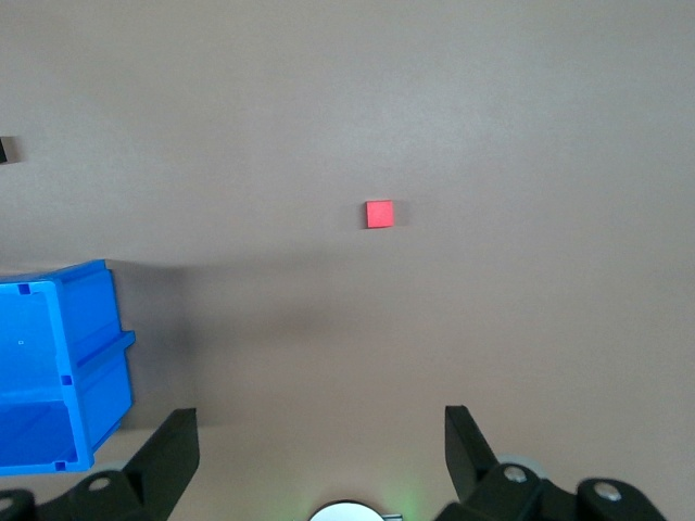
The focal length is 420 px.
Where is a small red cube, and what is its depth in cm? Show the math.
Position in the image: (380, 211)
Endpoints: (379, 201), (381, 227)
Apparent size = sqrt((381 - 379)^2 + (227 - 201)^2) = 26 px
Physical size ≈ 3.6 cm
Depth = focal length * physical size / apparent size = 420 * 3.6 / 26 = 58.2 cm
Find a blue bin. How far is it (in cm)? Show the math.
Position in the image: (66, 398)
Endpoints: (67, 268), (67, 470)
Apparent size = 470 - 268 = 202 px
Physical size ≈ 25.4 cm
Depth = focal length * physical size / apparent size = 420 * 25.4 / 202 = 52.8 cm
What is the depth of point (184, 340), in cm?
65.2
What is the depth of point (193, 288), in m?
0.636
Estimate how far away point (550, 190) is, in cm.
60.6
